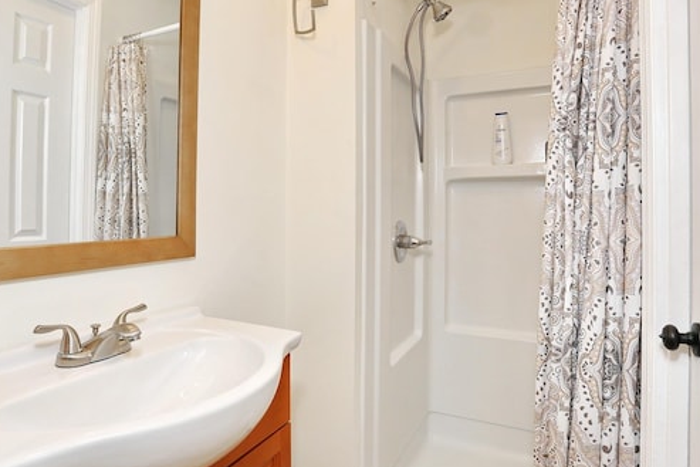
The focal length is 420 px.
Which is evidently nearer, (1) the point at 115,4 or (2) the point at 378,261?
(1) the point at 115,4

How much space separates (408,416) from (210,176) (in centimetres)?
142

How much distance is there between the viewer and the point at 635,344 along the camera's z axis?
44.1 inches

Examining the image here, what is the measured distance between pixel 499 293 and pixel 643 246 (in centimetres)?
113

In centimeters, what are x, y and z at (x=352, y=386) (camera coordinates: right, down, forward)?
(1, 51, 145)

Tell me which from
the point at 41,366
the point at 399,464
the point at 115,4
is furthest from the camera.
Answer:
the point at 399,464

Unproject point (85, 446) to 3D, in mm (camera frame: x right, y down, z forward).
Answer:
(-304, 244, 485)

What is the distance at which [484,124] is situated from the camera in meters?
2.13

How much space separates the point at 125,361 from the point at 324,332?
76 centimetres

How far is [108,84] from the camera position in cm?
91

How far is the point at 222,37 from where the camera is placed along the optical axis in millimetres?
1205

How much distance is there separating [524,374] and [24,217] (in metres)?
2.06

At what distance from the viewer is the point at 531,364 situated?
2.05 meters

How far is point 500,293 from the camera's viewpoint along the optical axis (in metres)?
2.15

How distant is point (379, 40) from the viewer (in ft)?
5.15

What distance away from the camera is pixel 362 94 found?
1.45 meters

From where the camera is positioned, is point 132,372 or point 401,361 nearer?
point 132,372

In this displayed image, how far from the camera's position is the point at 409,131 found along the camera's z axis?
1993mm

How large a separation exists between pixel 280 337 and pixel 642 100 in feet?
3.35

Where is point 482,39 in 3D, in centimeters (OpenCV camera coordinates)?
(66, -99, 212)

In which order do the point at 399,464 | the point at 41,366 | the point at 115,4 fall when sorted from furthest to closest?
1. the point at 399,464
2. the point at 115,4
3. the point at 41,366

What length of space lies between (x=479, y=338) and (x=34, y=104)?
202cm
